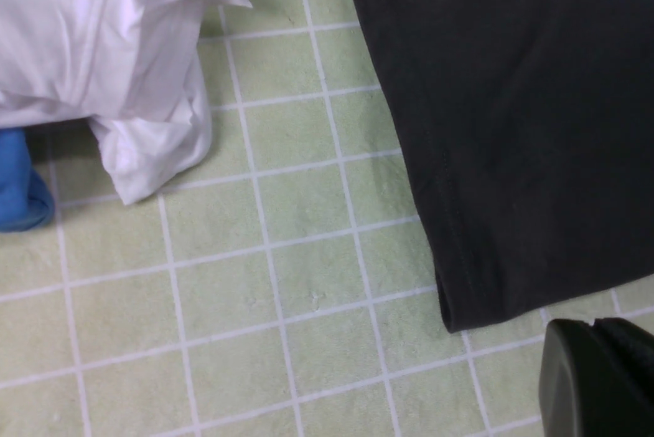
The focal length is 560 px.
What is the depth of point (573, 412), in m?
0.090
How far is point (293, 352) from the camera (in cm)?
28.6
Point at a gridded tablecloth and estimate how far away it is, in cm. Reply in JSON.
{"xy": [252, 268], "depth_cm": 29.0}
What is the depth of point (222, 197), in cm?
29.4
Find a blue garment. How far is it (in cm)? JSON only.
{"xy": [4, 182], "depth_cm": 23.6}
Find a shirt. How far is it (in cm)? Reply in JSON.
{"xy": [570, 144], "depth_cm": 32.6}
